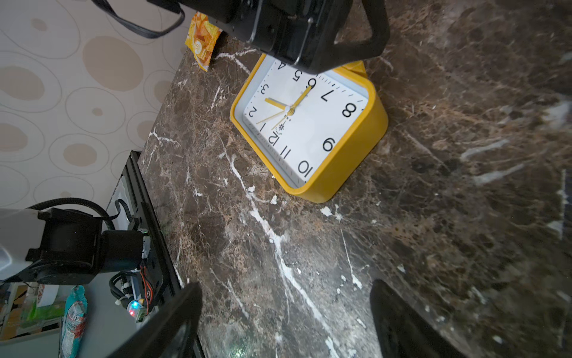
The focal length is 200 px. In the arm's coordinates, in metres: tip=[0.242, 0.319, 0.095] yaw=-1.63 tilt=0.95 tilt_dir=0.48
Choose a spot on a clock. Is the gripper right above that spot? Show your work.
Clock: pixel (310, 122)
Going straight down, the gripper lands at: (347, 274)
Error right in the picture ≈ -0.020 m
Error up in the picture ≈ 0.127 m
Picture right, in the arm's axes = (cos(yaw), sin(yaw)) = (cos(-1.63), sin(-1.63)) = (-0.059, -0.998)
Picture up, in the arm's axes = (-sin(yaw), cos(yaw)) = (0.998, -0.059)
Move = error right · picture right + error up · picture up = -0.020 · (-0.059, -0.998) + 0.127 · (0.998, -0.059) = (0.128, 0.012) m
New position = tip + move = (0.242, 0.319) + (0.128, 0.012) = (0.370, 0.331) m
Length of the move = √(0.128² + 0.012²) = 0.129 m
Lined up (within 0.02 m)? 0.129 ≥ 0.02, so no
